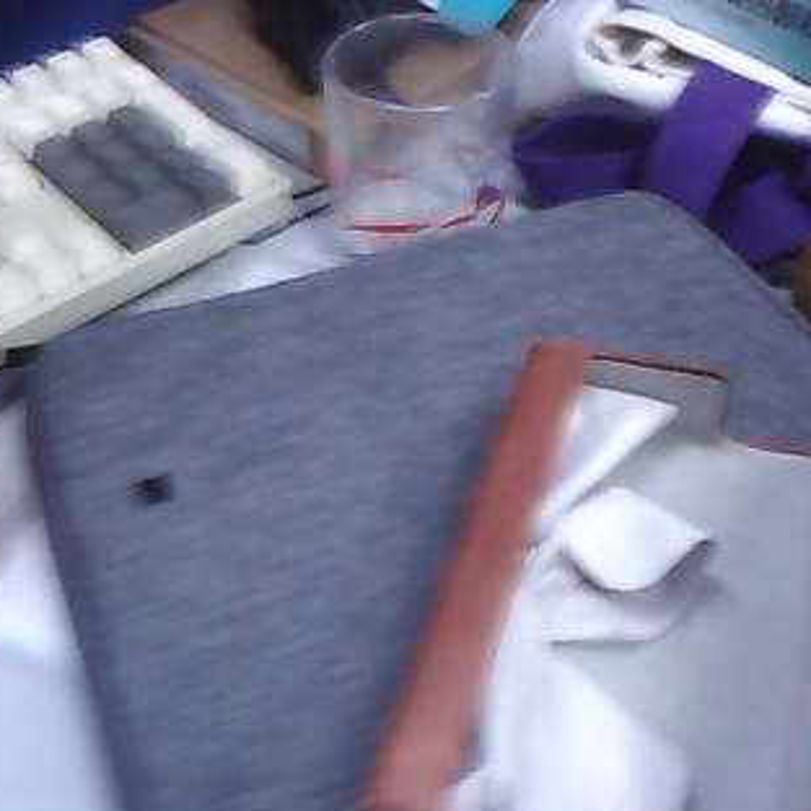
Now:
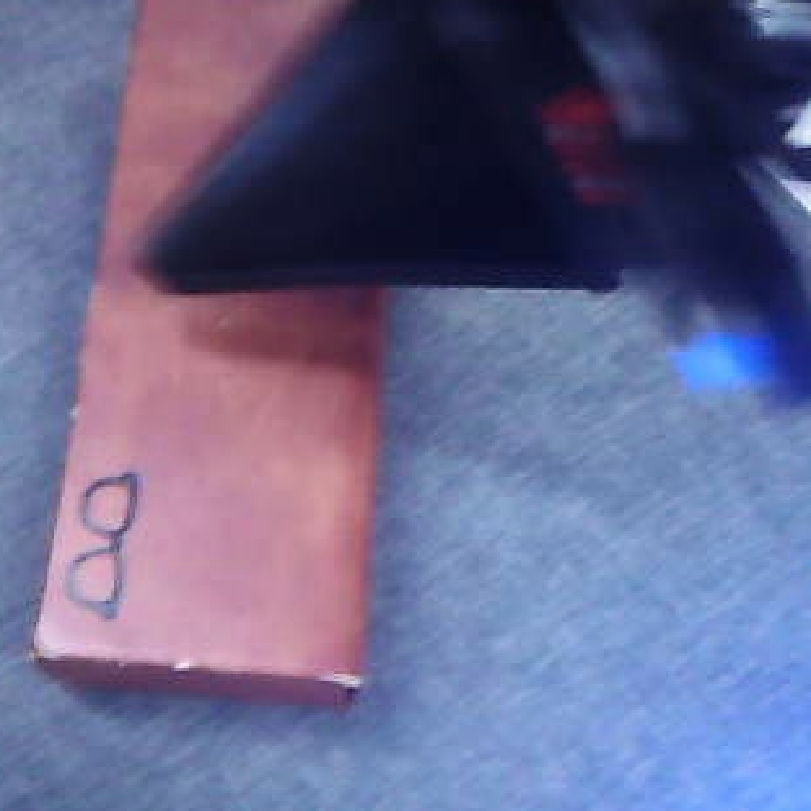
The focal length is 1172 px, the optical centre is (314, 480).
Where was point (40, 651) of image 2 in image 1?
[370, 805]
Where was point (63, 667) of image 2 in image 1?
out of view
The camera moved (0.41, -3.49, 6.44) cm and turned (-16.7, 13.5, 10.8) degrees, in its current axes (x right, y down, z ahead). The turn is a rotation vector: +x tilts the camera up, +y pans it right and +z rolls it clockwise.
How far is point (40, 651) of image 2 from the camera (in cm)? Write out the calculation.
Match in image 1: (370, 805)
Lens distortion: small
Corrected for the turn = (370, 805) rotated by (16.7, -13.5, -10.8) degrees = (121, 468)
Disparity in y = 468 - 651 = -183 px
Pixels from centre = 468 - 480 = -12 px
Depth = (focal length * move down - pixels from centre * move ahead) / disparity = (1172 * (-3.49) - (-12) * 6.44) / (-183) = (-4090.28 - (-77.28)) / (-183) = -4013 / (-183) = 21.9 cm
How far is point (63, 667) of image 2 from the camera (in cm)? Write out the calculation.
Match in image 1: out of view, so can't triangulate
Depth ≈ 22.3 cm
